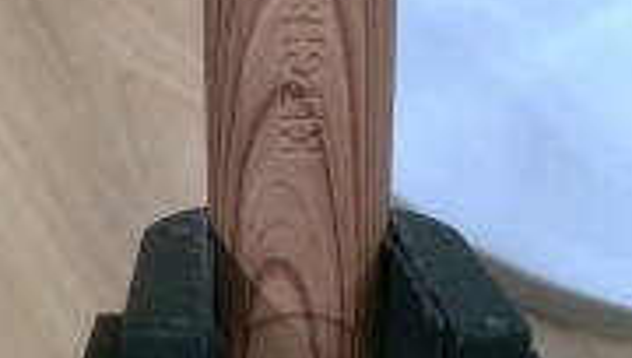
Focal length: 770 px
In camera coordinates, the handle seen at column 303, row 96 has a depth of 9.2 centimetres.
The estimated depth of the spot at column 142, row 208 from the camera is 17.3 centimetres.
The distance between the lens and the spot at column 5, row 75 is 19.3 centimetres.
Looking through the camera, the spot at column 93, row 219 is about 17.1 centimetres away.
